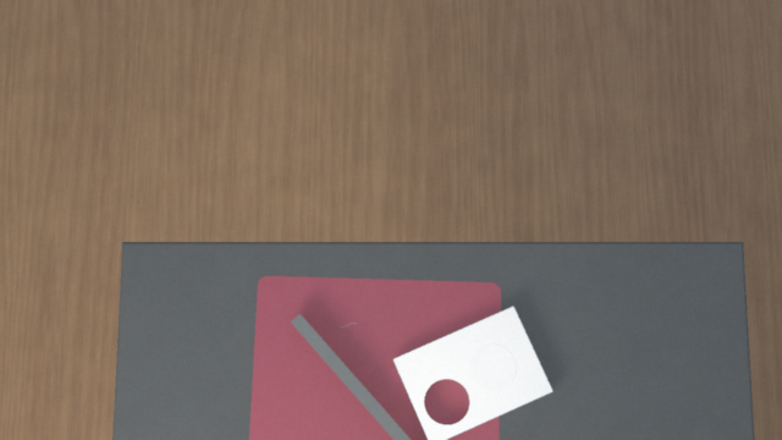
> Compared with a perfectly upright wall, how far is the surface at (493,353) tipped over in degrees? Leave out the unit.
90
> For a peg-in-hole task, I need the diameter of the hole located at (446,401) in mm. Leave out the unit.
38
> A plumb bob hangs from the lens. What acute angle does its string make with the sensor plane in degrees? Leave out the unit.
79
